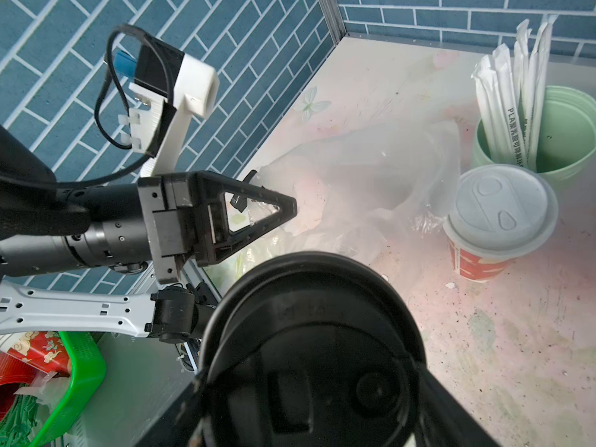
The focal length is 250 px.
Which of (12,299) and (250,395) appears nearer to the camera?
(250,395)

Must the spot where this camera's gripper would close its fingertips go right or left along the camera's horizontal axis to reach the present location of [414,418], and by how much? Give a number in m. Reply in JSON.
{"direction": "right", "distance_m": 0.035}

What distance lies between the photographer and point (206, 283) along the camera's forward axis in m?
0.589

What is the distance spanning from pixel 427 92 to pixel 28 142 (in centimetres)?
76.1

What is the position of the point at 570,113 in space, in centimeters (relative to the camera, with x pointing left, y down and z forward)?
(-29.7, -11.2, 26.7)

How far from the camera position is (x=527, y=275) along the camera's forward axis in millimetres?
335

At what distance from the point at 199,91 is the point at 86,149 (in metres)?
0.501

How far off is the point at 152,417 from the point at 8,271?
1.588 feet

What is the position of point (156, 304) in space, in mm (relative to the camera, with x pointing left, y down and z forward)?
(233, 124, 416)

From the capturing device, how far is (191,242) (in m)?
0.180

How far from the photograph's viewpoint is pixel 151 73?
17.0cm

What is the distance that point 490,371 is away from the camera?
12.43 inches

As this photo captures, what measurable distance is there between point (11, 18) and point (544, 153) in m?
0.777

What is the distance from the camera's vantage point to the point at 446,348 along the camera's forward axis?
34.7 cm

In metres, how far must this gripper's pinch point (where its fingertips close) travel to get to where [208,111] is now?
0.174

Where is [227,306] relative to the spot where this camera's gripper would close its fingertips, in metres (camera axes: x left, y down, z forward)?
(0.031, -0.023, 0.006)

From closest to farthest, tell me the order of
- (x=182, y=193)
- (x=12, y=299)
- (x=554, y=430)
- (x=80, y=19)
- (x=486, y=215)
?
1. (x=182, y=193)
2. (x=486, y=215)
3. (x=554, y=430)
4. (x=12, y=299)
5. (x=80, y=19)

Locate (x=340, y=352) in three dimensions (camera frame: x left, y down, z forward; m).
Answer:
(-0.014, 0.039, 0.081)

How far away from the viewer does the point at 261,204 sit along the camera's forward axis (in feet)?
0.701

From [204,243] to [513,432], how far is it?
1.334 feet

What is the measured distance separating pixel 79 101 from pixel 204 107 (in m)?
0.476

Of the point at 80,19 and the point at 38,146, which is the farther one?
the point at 38,146

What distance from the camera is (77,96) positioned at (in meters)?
0.480

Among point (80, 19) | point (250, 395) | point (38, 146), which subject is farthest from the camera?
point (38, 146)

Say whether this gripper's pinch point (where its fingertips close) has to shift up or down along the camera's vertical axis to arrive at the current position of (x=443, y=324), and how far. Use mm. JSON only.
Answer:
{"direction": "down", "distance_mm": 85}

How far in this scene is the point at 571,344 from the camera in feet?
0.951

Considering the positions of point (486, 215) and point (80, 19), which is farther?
point (80, 19)
